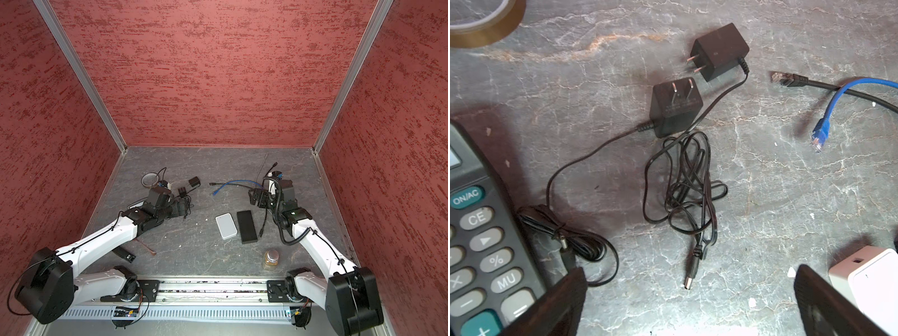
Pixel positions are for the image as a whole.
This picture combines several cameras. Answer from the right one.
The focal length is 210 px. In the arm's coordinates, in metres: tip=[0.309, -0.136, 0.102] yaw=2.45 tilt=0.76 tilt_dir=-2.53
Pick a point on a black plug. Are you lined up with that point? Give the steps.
Black plug: pixel (788, 79)
Where the gripper would land if lowered straight down: (661, 250)
Error right in the image: about 0.139 m
Error up in the image: about 0.167 m
Image right, in the arm's axes = (cos(yaw), sin(yaw)) = (cos(2.45), sin(2.45)) = (-0.770, 0.638)
Image up, in the arm's axes = (-sin(yaw), cos(yaw)) = (-0.638, -0.770)
Move = error right * image right + error up * image up = 0.139 * (-0.770, 0.638) + 0.167 * (-0.638, -0.770) = (-0.214, -0.040) m
Goal = tip + move = (0.309, -0.136) + (-0.214, -0.040) = (0.095, -0.176) m
Length of the move = sqrt((-0.214)^2 + (-0.040)^2) = 0.218 m
Lined up (within 0.02 m)? 0.218 >= 0.02, so no
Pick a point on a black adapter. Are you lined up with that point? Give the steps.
Black adapter: pixel (675, 106)
Where the gripper would land if lowered straight down: (661, 250)
Error right in the image: about 0.002 m
Error up in the image: about 0.102 m
Image right, in the arm's axes = (cos(yaw), sin(yaw)) = (cos(2.45), sin(2.45)) = (-0.770, 0.638)
Image up, in the arm's axes = (-sin(yaw), cos(yaw)) = (-0.638, -0.770)
Move = error right * image right + error up * image up = 0.002 * (-0.770, 0.638) + 0.102 * (-0.638, -0.770) = (-0.067, -0.077) m
Goal = tip + move = (0.309, -0.136) + (-0.067, -0.077) = (0.242, -0.213) m
Length of the move = sqrt((-0.067)^2 + (-0.077)^2) = 0.102 m
Lined up (within 0.02 m)? 0.102 >= 0.02, so no
